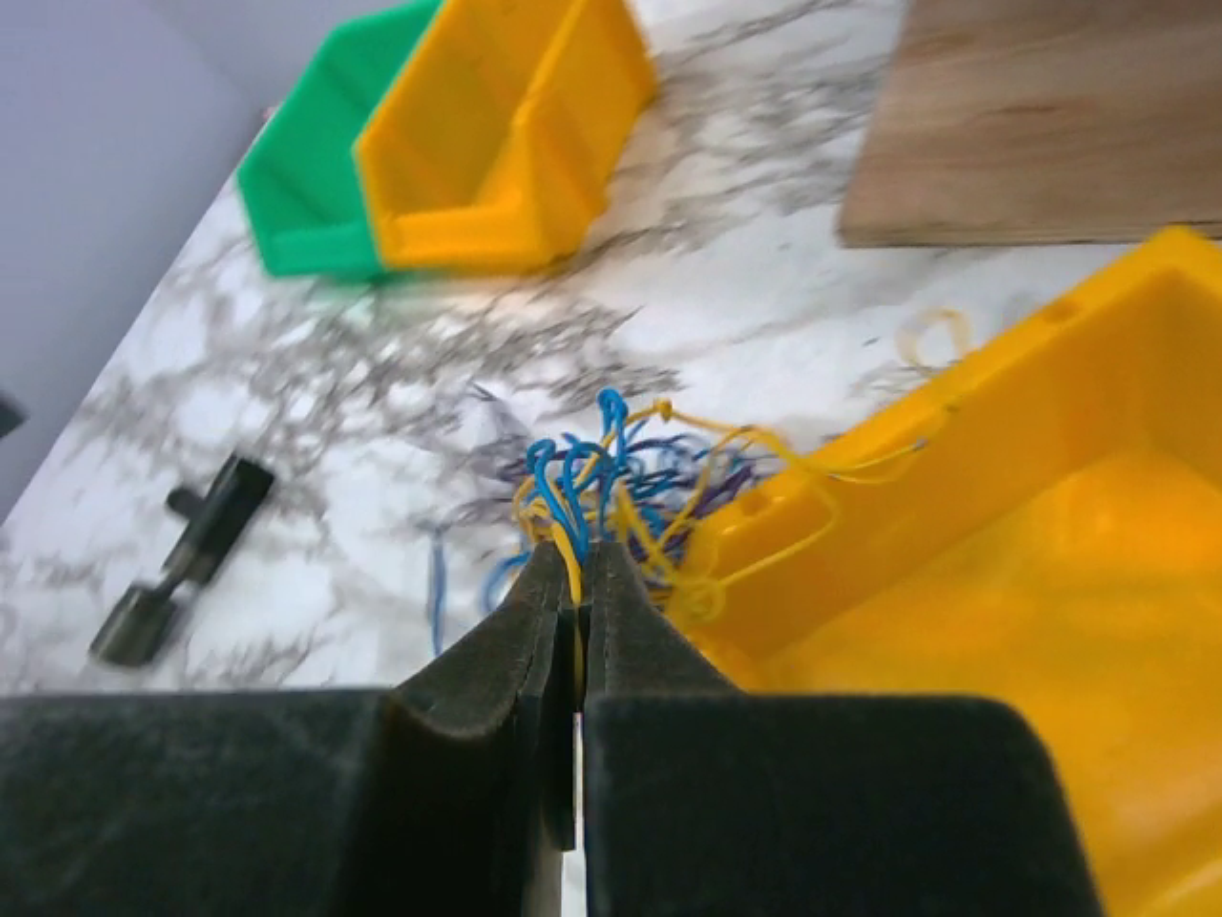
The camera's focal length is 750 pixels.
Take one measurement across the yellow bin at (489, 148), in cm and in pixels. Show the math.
Physical span ≈ 14.6 cm
Edge pixels: (361, 135), (627, 135)
Span in pixels = 627 - 361 = 266 px
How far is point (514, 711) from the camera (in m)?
0.069
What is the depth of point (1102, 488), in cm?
23.0
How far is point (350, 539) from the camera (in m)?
0.380
